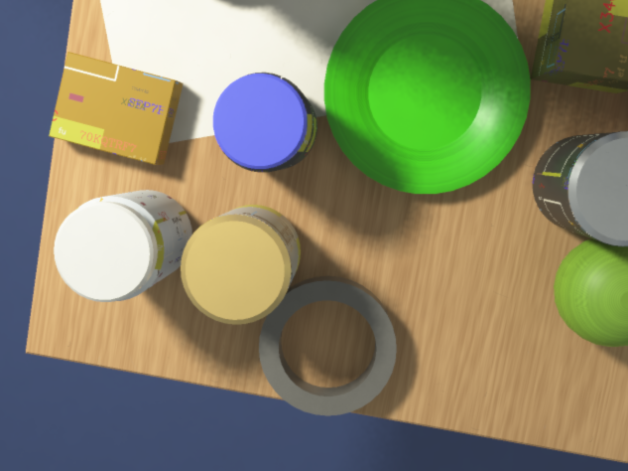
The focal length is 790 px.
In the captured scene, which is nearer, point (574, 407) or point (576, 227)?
point (576, 227)

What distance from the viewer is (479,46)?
23.56 inches

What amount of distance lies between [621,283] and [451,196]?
0.469 ft

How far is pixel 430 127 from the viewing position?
0.61 m

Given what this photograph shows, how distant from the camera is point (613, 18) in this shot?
0.53 meters

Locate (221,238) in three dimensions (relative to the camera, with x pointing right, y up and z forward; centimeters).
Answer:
(-6.1, -0.2, 52.0)

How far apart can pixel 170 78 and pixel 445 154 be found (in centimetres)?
22.4

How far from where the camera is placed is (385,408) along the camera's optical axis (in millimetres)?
640

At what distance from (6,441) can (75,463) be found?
13.9 cm

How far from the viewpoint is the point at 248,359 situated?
641mm

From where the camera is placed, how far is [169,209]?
58.4 cm

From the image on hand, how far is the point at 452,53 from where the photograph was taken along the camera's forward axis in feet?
1.98

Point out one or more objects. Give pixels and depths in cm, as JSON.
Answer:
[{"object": "jar", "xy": [264, 122], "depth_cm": 50.8}, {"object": "can", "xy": [240, 263], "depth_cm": 52.1}, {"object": "plate", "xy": [427, 91], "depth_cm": 60.8}]

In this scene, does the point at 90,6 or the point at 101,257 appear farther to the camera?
the point at 90,6

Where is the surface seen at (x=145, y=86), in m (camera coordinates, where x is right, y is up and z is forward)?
(-0.127, 0.112, 0.594)

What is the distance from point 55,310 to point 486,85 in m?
0.39

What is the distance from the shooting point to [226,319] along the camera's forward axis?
526mm
